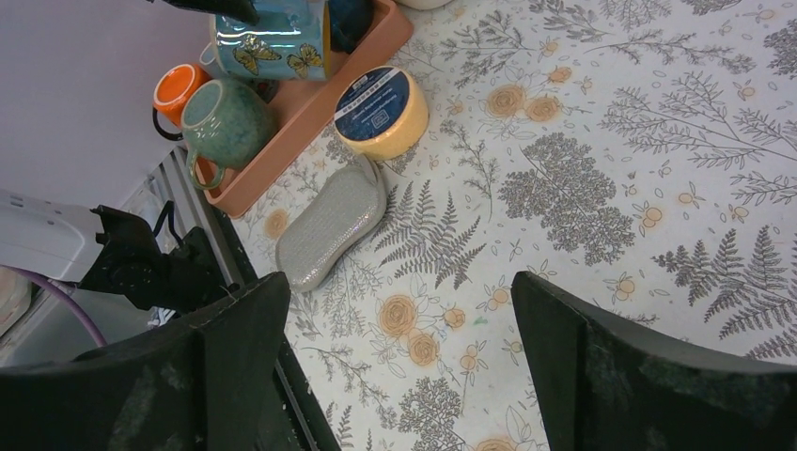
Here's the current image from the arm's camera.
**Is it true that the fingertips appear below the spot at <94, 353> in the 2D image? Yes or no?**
no

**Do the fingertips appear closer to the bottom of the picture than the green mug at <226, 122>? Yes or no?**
yes

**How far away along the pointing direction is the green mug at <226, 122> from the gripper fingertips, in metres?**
0.320

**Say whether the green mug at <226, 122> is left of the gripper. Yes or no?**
yes

